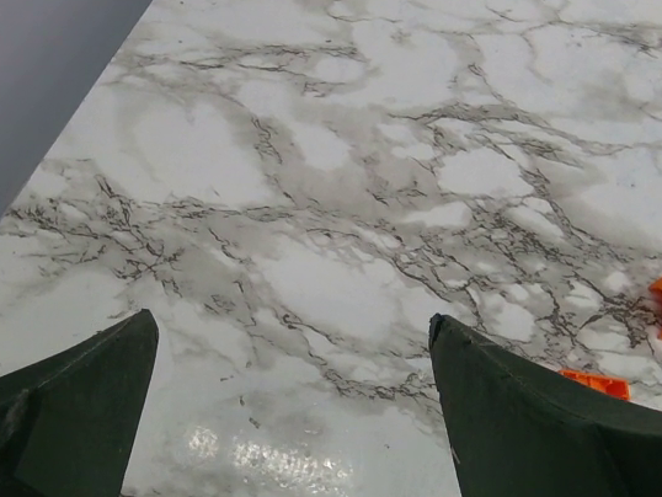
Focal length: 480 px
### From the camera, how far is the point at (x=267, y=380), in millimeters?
approximately 234mm

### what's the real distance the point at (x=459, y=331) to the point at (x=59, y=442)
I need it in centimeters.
approximately 9.7cm

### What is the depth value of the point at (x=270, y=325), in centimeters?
approximately 24.8cm

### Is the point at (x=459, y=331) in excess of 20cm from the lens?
no

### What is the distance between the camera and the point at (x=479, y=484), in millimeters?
approximately 108mm

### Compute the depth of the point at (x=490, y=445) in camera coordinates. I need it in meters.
approximately 0.101m

